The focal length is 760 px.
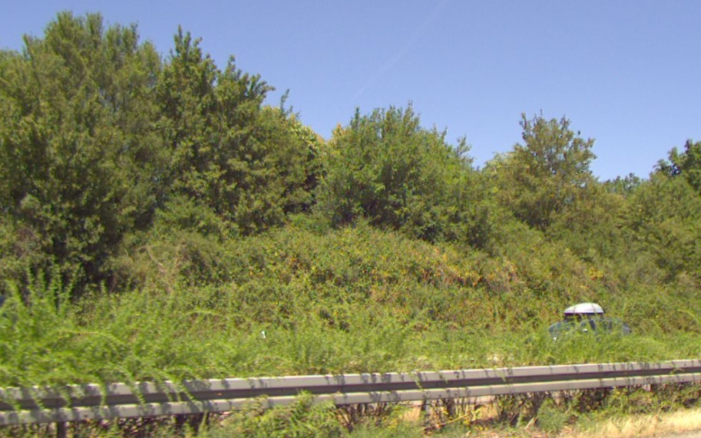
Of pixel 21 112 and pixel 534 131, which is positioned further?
pixel 534 131

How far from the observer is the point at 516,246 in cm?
4059

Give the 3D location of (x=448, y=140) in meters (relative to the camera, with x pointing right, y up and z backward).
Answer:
(6.03, 4.60, -47.55)

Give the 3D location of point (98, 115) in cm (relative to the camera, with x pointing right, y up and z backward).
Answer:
(-953, 374, -2905)

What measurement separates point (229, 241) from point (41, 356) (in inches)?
1098

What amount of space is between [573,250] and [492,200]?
6.18 m

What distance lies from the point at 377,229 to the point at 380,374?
3151 centimetres

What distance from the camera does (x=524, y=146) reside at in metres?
51.2

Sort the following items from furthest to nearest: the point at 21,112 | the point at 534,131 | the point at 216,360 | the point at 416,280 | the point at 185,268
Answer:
the point at 534,131 → the point at 416,280 → the point at 185,268 → the point at 21,112 → the point at 216,360

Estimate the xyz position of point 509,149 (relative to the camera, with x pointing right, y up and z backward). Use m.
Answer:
(11.63, 4.78, -55.87)

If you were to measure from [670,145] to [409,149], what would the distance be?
2873cm

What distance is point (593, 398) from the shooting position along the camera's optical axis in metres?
9.96

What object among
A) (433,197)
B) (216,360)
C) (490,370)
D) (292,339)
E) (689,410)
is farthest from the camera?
(433,197)

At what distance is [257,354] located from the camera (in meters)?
7.14

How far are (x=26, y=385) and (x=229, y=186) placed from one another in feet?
98.3

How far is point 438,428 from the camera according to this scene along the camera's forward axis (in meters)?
8.41

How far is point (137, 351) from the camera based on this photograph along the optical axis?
6.69 meters

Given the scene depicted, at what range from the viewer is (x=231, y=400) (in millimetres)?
6999

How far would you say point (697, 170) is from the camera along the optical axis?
56144 millimetres

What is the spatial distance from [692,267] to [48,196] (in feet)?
127

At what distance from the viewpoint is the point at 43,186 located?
2683cm

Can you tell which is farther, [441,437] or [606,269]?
[606,269]

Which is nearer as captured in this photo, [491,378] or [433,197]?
[491,378]
